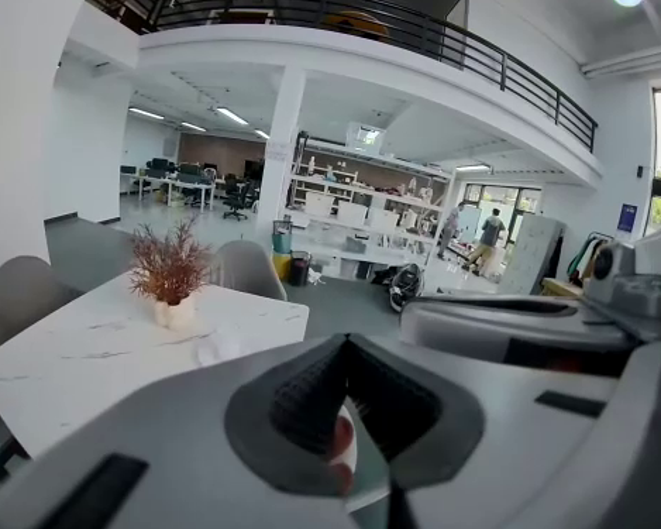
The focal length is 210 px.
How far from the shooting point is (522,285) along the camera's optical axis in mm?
3515

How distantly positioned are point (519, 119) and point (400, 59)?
1.788 metres

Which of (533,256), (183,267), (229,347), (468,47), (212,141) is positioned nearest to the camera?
(183,267)

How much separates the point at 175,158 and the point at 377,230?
21.315 feet

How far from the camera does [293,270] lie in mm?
2262

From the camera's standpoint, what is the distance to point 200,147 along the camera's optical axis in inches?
200.77

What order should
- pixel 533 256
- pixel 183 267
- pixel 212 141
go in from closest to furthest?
1. pixel 183 267
2. pixel 533 256
3. pixel 212 141

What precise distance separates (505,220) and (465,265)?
1.633 meters

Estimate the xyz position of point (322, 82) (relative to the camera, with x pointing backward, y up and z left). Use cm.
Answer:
(-232.8, 253.2, 15.6)

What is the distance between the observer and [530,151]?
206.1 cm

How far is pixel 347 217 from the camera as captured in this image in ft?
7.920

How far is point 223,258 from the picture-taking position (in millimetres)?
1012

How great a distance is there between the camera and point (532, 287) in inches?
128.75

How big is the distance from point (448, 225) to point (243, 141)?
6098 mm

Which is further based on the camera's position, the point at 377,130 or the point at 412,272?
the point at 412,272

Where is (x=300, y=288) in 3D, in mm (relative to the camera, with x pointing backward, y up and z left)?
(-2311, -262, 319)

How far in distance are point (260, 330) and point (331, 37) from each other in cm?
269.9

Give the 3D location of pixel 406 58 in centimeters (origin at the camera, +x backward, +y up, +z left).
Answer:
(-153.2, 215.8, -79.6)

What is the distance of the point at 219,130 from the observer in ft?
16.012

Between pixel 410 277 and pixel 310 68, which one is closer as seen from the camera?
pixel 310 68

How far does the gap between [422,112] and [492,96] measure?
1121 mm

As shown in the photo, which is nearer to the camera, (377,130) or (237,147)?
(377,130)

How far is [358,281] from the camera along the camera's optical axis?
2.790 m
